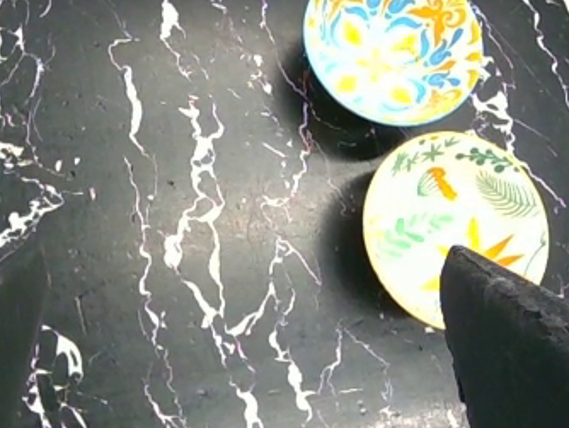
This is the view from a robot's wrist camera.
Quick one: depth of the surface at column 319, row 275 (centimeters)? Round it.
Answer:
45
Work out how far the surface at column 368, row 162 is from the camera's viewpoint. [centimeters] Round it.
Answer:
47
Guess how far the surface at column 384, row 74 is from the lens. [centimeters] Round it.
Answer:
47
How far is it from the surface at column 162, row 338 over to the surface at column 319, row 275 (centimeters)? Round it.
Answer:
11
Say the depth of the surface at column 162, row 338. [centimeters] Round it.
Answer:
42
